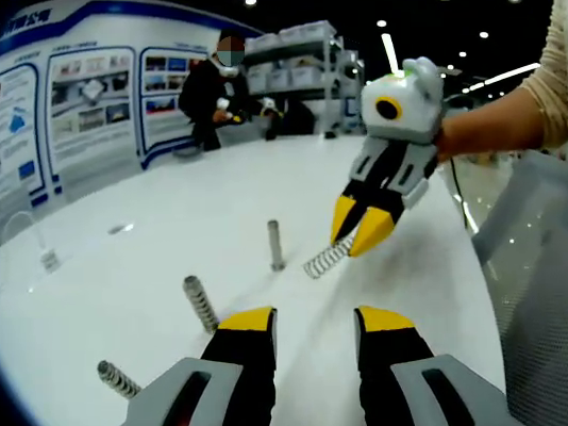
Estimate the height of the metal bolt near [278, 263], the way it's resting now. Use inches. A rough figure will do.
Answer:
2
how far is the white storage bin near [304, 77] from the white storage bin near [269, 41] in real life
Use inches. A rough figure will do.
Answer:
27
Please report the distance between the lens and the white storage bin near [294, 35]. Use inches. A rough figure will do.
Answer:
81
